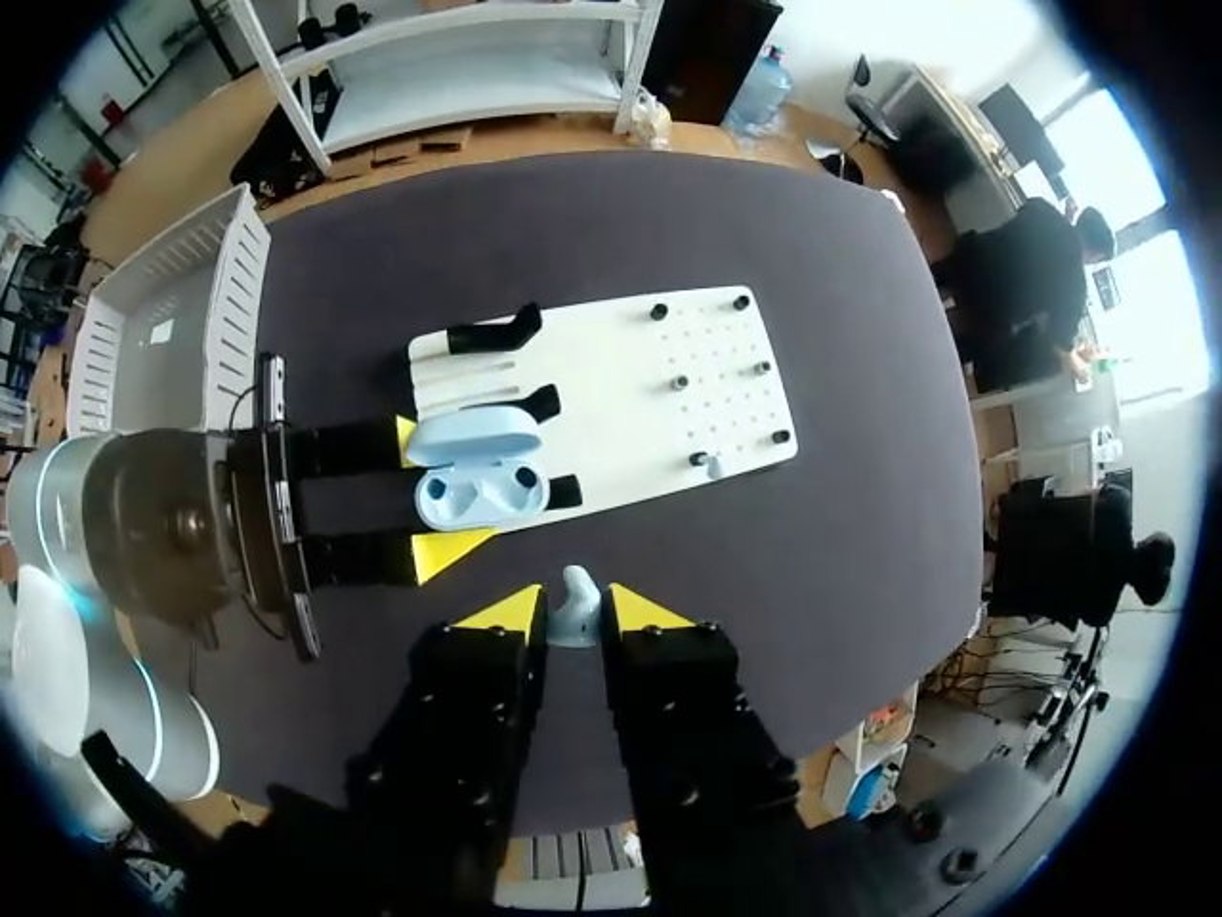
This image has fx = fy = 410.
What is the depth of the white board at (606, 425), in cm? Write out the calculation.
Physical size ≈ 15.8 cm
Opposite edges: (581, 304), (623, 504)
Apparent size = √((623 - 581)² + (504 - 304)²) = 204 px
Depth = focal length · physical size / apparent size = 410 · 15.8 / 204 = 31.8 cm
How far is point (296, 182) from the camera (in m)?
0.949
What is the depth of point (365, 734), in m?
0.246
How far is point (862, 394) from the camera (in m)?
0.339
